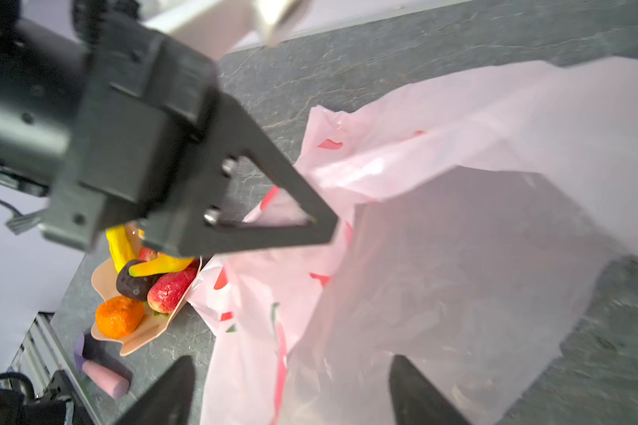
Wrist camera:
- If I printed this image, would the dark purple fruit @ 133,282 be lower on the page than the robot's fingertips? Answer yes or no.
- No.
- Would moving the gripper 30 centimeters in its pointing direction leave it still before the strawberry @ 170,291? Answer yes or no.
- No
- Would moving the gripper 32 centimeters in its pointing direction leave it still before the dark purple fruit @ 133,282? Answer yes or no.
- No
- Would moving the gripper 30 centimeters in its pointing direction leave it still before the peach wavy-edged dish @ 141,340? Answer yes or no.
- No
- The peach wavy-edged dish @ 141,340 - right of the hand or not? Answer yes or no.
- No
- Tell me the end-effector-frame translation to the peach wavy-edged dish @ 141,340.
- The gripper should go 20.0 centimeters to the left, 19.9 centimeters down and 18.5 centimeters forward.
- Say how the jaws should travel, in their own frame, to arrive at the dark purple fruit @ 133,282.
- Measured from the fingertips in the gripper's own frame, the dark purple fruit @ 133,282 lies 21.2 centimeters to the left, 13.2 centimeters down and 21.8 centimeters forward.
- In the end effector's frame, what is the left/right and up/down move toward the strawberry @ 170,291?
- The in-plane displacement from the gripper axis to the strawberry @ 170,291 amounts to 15.4 centimeters to the left and 13.3 centimeters down.
